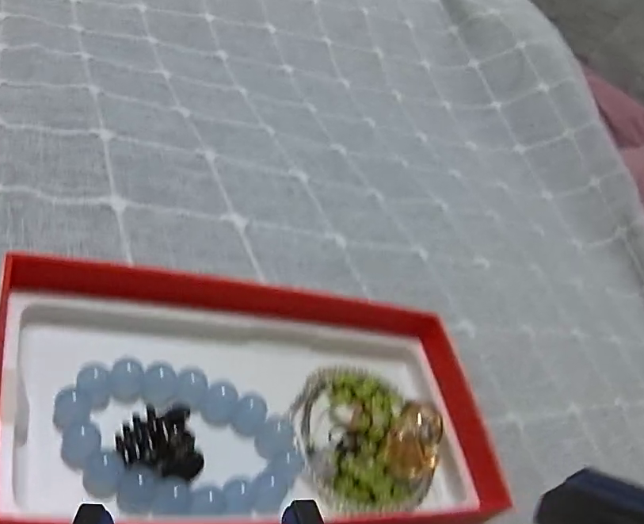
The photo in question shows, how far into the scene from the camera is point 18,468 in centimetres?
13.9

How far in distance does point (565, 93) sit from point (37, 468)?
73.5 cm

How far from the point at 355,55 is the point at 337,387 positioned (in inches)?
21.27

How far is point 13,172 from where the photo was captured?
28.6 cm

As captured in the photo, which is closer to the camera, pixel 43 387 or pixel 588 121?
pixel 43 387

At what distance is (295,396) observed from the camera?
21.1 centimetres

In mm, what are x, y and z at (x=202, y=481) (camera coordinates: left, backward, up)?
(36, -166, -67)

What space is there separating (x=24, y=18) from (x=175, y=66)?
5.85 inches

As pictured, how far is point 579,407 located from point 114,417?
32.8cm

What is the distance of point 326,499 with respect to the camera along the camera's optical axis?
18.7 cm

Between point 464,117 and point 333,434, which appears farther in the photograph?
point 464,117

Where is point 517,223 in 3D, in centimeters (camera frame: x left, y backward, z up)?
(-19.6, -56.0, 4.3)

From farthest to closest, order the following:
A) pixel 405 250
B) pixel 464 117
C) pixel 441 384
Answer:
pixel 464 117 > pixel 405 250 > pixel 441 384

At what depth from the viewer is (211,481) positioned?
16.8cm

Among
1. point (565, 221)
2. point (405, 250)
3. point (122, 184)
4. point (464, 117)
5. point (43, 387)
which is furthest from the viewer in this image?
point (464, 117)

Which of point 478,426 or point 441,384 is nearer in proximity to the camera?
point 478,426

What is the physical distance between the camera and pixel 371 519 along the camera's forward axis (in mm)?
164

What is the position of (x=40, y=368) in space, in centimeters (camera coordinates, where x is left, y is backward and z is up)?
(8.8, -16.6, -3.2)

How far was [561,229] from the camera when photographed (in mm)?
611

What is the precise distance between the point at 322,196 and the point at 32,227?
0.214 metres

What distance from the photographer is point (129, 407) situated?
17.0 centimetres

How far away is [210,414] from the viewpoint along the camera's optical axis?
0.603 feet

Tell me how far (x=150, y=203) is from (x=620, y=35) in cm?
123.7
